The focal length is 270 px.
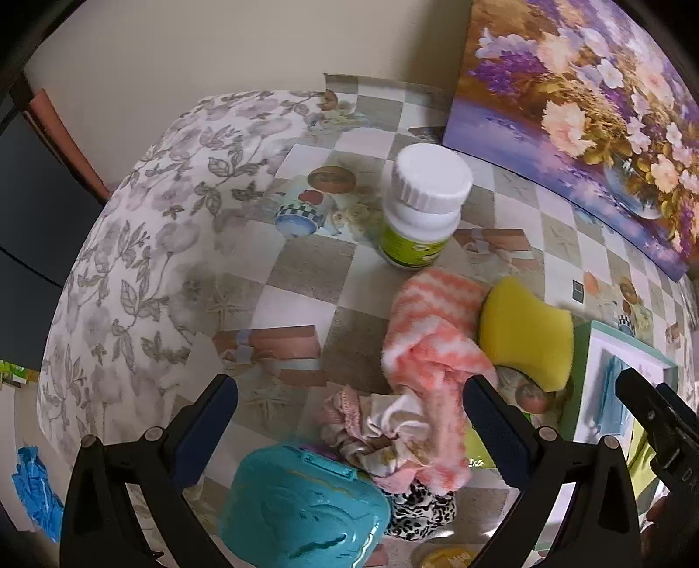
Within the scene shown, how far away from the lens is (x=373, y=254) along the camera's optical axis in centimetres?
24.0

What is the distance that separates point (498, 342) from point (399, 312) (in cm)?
7.9

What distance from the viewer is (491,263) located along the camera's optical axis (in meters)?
0.24

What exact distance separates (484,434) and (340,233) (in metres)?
0.21

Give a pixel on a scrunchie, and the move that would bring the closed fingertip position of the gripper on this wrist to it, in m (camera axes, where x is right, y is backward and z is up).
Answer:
(371, 428), offset (0.013, -0.006, -0.037)

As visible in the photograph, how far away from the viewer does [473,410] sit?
0.09m

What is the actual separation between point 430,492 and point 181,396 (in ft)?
0.71

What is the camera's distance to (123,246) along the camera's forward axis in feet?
0.84

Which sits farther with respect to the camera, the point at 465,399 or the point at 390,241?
the point at 390,241

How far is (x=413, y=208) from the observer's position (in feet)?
0.51

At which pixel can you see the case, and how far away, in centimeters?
[306, 507], 9.9 centimeters

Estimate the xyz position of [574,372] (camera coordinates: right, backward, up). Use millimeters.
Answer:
(221, -185, -70)

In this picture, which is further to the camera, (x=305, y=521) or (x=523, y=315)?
(x=523, y=315)

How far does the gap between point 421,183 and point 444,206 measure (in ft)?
0.06

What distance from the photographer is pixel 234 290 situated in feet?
0.76

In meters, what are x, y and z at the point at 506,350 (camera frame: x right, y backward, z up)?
(0.116, -0.170, -0.037)

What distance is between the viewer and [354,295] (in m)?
0.23

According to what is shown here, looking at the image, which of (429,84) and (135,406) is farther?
(429,84)

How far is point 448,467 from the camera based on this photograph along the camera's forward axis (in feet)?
0.47
